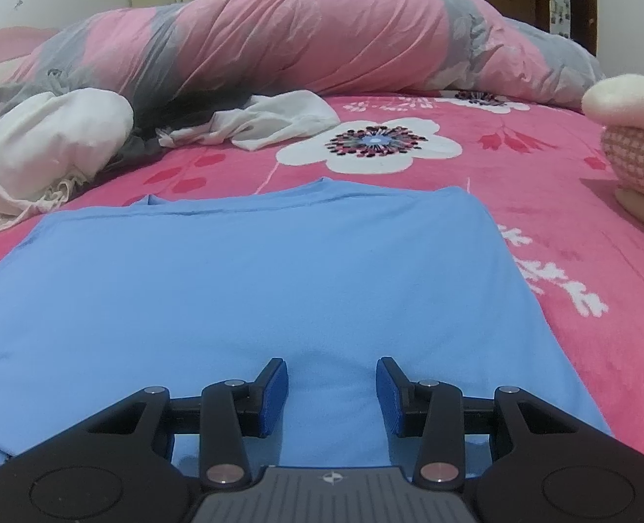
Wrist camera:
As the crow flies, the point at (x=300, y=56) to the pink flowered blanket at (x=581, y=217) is 58cm.
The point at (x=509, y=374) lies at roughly 14cm from the camera.
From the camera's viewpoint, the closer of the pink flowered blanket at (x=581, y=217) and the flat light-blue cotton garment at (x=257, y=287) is the flat light-blue cotton garment.
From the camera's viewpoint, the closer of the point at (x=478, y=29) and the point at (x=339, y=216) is the point at (x=339, y=216).
